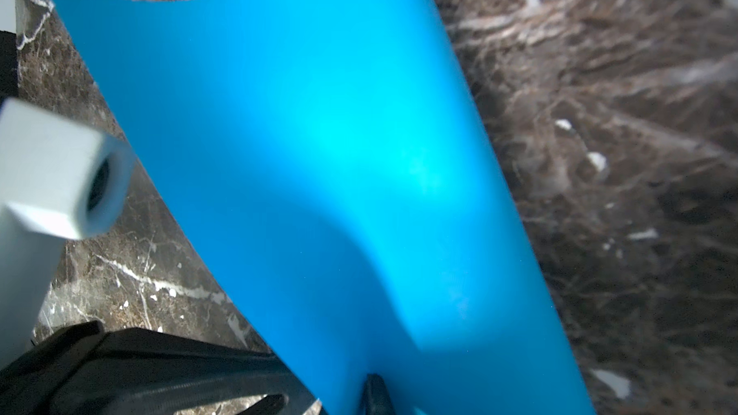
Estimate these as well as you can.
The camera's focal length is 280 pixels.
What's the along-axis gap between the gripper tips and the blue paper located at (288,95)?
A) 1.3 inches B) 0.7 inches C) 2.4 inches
A)

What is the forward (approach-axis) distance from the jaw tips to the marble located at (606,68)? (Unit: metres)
0.018 metres

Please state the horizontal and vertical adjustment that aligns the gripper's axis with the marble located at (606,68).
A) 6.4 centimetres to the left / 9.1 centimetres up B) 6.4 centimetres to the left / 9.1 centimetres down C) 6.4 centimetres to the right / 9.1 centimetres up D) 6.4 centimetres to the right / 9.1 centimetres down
C)

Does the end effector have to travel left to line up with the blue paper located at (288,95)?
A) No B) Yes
B)

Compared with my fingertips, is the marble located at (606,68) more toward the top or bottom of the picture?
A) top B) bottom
A)

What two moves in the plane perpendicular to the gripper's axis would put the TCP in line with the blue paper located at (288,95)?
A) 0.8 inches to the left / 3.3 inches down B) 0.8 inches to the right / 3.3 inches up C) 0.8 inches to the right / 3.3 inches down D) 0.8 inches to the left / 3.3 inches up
D)

